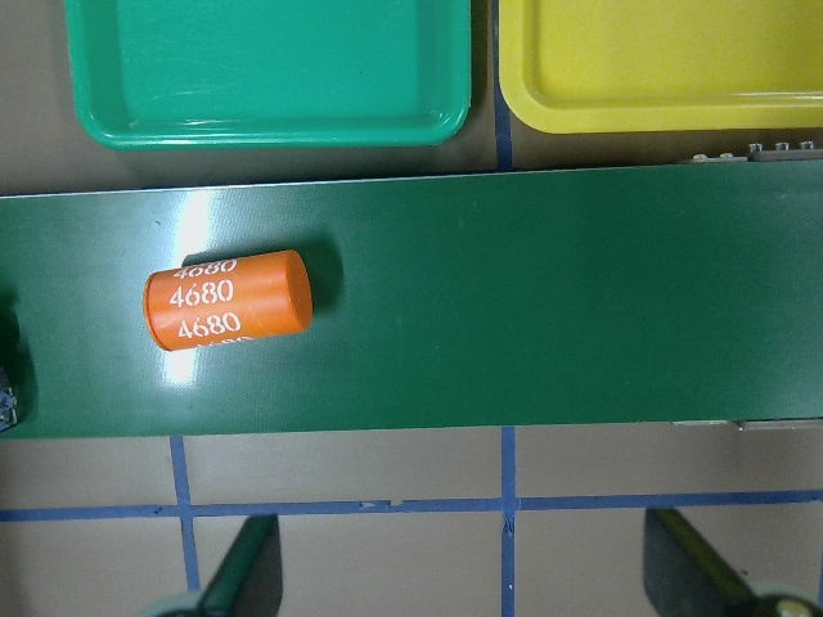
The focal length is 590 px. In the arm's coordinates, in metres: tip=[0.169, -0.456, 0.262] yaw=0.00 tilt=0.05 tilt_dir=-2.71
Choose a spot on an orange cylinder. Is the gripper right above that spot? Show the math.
Orange cylinder: at (244, 298)
Where the gripper would land: (452, 368)
Gap right in the image: about -0.112 m
Gap up in the image: about 0.046 m
Image right, in the arm's axes = (cos(yaw), sin(yaw)) = (cos(0.00), sin(0.00)) = (1.000, 0.000)
Image up, in the arm's axes = (-sin(yaw), cos(yaw)) = (0.000, 1.000)
Move = gap right * image right + gap up * image up = -0.112 * (1.000, 0.000) + 0.046 * (0.000, 1.000) = (-0.112, 0.046) m
New position = tip + move = (0.169, -0.456) + (-0.112, 0.046) = (0.057, -0.410) m
Length of the move = sqrt((-0.112)^2 + 0.046^2) = 0.121 m
Lined up (within 0.02 m)? 0.121 >= 0.02, so no
